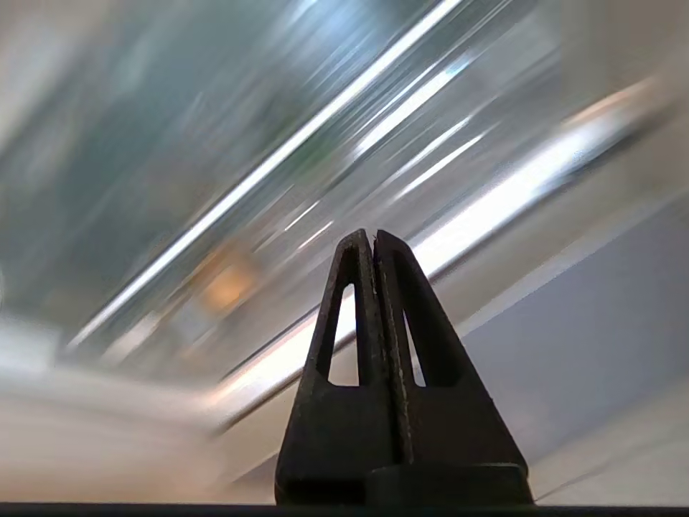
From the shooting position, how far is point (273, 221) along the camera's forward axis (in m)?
0.388

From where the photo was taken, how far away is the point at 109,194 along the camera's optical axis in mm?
315

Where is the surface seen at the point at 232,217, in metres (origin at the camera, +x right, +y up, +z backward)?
(-0.089, 0.032, -0.368)

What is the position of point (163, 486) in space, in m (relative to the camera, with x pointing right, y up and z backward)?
(-0.262, -0.330, -0.668)

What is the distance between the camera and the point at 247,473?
53.7 cm

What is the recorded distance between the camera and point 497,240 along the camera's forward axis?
0.457m

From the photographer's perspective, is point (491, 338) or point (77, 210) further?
point (491, 338)

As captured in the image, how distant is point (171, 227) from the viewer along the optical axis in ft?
1.153

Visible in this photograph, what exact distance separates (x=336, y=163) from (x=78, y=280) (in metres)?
0.219

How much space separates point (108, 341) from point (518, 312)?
0.387 m

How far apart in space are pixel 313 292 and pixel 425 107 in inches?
8.13

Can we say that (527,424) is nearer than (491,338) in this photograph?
No

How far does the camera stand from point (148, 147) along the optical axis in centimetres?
30.3

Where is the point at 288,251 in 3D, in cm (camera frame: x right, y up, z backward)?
(-5.1, 0.6, -41.6)

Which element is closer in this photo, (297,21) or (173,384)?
(297,21)

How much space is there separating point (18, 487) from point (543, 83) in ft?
2.377

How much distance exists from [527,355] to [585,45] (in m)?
0.332

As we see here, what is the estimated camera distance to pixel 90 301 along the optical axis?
14.68 inches

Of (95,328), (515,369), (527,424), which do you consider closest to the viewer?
(95,328)

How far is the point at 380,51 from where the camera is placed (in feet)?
1.032

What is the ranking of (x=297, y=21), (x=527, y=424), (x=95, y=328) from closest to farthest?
(x=297, y=21), (x=95, y=328), (x=527, y=424)

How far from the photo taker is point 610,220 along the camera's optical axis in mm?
438

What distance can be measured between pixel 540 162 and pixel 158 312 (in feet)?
1.205
